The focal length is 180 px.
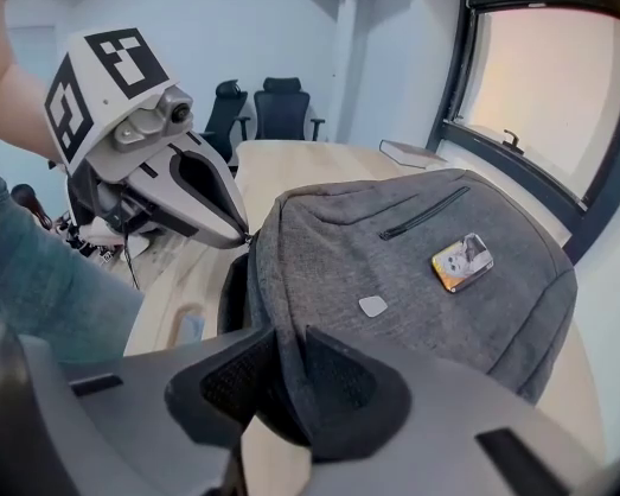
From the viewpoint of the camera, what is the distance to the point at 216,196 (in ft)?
0.50

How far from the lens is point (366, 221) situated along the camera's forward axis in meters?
0.23

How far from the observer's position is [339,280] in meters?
0.16

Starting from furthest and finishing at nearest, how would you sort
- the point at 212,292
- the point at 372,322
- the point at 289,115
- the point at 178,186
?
1. the point at 289,115
2. the point at 212,292
3. the point at 372,322
4. the point at 178,186

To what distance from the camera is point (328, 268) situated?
16.3cm

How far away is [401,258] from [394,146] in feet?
1.82

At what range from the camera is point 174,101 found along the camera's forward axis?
0.268 feet

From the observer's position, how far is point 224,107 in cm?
121.2

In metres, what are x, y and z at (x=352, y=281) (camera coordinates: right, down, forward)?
(0.039, 0.031, 0.162)

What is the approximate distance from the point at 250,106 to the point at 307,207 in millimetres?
1829

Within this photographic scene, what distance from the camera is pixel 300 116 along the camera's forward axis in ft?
4.48

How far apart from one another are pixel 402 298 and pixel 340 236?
3.56 inches

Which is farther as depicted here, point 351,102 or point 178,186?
point 351,102

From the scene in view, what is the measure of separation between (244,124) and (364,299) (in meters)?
1.46

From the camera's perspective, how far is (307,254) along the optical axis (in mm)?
161

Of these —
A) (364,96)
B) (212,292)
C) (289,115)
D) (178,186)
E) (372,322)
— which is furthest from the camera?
(289,115)

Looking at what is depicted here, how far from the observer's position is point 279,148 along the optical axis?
0.52 metres

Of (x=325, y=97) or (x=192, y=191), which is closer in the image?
(x=192, y=191)

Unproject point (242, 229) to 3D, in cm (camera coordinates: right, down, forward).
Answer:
(-6.0, -1.6, 15.2)

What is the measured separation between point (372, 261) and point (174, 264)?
22.5 centimetres

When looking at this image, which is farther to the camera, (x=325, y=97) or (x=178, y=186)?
(x=325, y=97)

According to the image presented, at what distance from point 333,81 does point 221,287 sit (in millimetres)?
1656

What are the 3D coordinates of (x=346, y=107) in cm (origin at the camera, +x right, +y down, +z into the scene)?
(32.2, -114.3, 123.1)
